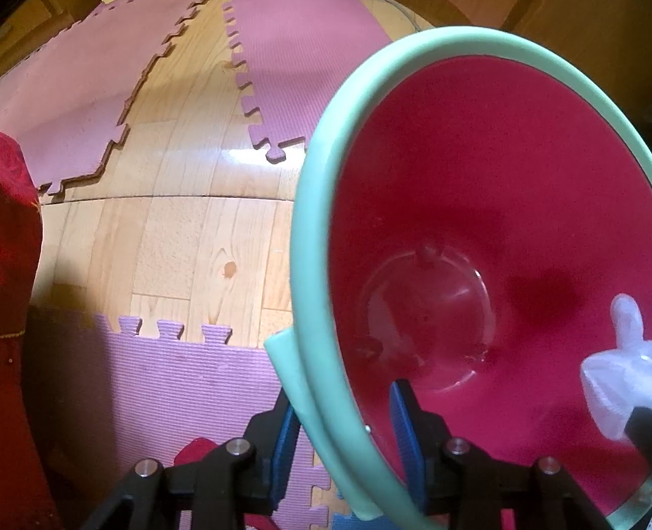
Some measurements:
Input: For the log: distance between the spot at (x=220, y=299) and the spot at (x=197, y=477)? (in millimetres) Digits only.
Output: 291
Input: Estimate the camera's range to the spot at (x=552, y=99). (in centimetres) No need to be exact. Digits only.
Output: 13
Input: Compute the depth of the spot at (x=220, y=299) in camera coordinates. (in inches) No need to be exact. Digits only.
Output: 13
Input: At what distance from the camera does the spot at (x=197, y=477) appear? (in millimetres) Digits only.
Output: 59
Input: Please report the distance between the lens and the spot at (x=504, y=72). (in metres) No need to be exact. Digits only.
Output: 0.12
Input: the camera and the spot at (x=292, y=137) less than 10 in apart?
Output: no
